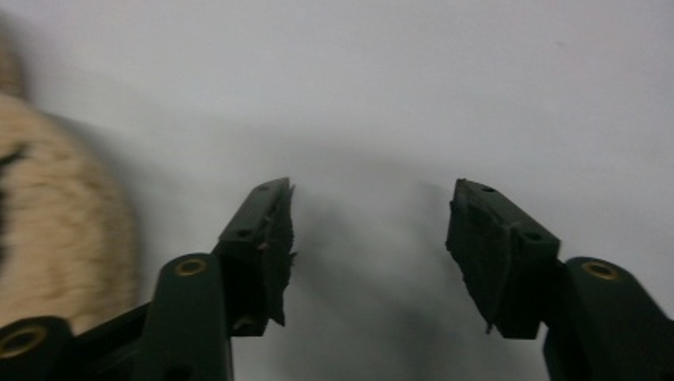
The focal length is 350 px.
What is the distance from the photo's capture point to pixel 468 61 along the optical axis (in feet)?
0.500

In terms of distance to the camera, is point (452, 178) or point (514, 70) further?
point (514, 70)

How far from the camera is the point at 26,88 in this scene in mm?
141

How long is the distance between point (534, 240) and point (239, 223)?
60 millimetres

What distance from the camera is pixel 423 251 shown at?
0.381 feet

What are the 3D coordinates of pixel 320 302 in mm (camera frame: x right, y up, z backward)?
(-5, -35, -108)

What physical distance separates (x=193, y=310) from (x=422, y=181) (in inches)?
3.63

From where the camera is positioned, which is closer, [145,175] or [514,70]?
[145,175]

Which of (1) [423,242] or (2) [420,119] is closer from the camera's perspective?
(1) [423,242]

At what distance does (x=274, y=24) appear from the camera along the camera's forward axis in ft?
0.521

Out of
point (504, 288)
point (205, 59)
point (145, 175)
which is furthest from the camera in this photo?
point (205, 59)

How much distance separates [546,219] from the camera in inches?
4.83

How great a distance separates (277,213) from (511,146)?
0.327 ft

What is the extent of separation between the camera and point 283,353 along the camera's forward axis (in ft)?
0.334

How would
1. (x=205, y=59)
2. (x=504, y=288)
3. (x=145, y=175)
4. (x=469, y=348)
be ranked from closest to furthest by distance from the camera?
(x=504, y=288) → (x=469, y=348) → (x=145, y=175) → (x=205, y=59)

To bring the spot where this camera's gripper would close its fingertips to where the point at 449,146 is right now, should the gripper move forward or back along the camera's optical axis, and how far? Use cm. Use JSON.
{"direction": "forward", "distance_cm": 2.2}

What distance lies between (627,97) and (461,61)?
0.071 m

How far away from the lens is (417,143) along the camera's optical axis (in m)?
0.134

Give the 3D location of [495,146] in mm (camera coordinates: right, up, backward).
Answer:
(62, 17, -134)

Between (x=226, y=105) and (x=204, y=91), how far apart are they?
0.012 m

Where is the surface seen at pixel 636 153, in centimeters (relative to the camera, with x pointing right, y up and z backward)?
(11.8, 1.5, -13.5)

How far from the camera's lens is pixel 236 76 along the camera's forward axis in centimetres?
14.5

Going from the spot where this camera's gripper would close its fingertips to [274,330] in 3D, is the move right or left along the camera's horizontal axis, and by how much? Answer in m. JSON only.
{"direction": "left", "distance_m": 0.028}

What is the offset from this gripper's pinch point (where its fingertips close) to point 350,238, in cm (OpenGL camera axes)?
(-0.4, -1.0, -0.5)

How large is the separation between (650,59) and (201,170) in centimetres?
20.1

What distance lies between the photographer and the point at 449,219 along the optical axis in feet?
0.378

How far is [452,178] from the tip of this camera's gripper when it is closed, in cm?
3.9
